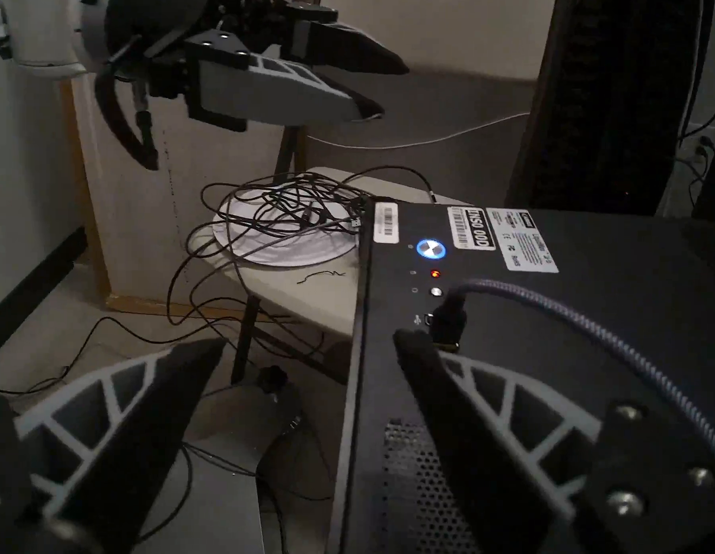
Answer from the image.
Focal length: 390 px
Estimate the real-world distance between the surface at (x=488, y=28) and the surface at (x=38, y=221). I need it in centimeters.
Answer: ~136.5 centimeters
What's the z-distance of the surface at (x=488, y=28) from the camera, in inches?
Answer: ~23.7 inches
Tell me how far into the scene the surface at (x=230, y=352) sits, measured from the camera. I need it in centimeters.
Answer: ~102.4 centimeters
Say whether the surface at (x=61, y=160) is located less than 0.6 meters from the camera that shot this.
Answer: no
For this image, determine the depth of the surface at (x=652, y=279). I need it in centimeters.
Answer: ~22.8 centimeters
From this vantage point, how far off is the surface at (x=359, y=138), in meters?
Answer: ~1.059 meters
